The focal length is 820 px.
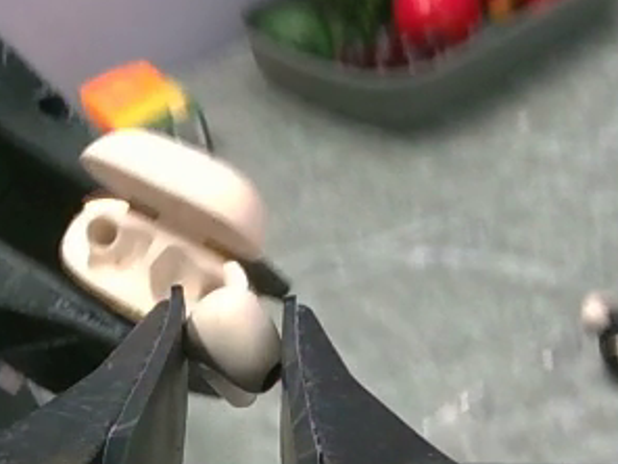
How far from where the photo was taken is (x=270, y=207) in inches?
25.44

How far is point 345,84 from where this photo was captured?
26.57 inches

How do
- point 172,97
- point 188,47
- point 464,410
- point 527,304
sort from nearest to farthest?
point 464,410
point 527,304
point 172,97
point 188,47

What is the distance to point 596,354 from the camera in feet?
1.59

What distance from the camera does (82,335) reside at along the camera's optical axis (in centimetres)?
20.5

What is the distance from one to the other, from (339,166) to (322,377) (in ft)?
1.88

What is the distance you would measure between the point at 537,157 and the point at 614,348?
0.22 meters

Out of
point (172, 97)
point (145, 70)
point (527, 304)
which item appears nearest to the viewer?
point (527, 304)

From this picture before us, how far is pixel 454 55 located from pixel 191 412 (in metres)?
0.35

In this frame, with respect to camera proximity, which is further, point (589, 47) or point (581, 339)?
point (589, 47)

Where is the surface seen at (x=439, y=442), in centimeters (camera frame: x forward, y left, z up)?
(45.5, -7.1, -11.5)

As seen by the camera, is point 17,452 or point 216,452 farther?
point 216,452

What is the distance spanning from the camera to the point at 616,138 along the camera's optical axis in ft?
2.12

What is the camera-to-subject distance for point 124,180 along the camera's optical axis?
0.19 m

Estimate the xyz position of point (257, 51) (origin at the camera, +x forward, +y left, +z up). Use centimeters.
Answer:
(75.8, 4.8, 16.7)

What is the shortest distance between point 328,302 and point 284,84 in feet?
0.92

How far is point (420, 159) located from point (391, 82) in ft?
0.22

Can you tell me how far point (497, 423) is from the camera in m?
0.46

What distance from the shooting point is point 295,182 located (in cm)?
66.8

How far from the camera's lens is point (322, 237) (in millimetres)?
608

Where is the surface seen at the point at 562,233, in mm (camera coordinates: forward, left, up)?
(573, -173, -1)

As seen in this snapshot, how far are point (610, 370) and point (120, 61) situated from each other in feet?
1.91

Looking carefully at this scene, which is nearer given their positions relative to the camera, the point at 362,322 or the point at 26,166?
the point at 26,166
